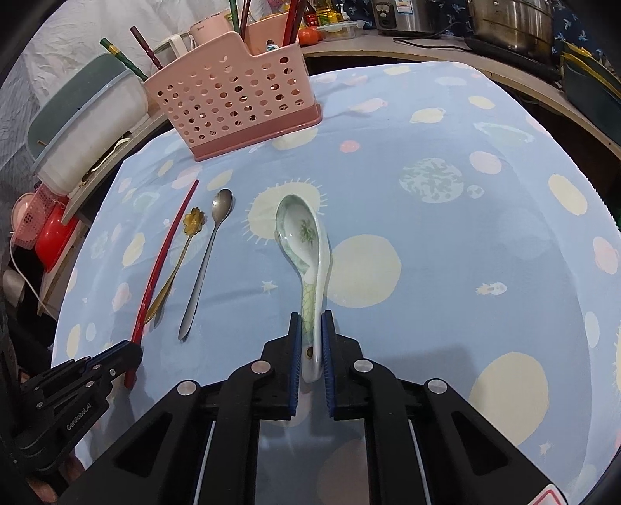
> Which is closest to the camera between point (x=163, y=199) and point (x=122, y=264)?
point (x=122, y=264)
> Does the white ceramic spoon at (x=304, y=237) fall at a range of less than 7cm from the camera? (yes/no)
no
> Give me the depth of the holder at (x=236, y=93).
21.0cm
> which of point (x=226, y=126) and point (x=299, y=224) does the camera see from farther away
point (x=226, y=126)
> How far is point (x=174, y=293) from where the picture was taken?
17.8cm
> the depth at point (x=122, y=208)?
30.3cm
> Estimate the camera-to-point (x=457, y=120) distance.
18.5cm
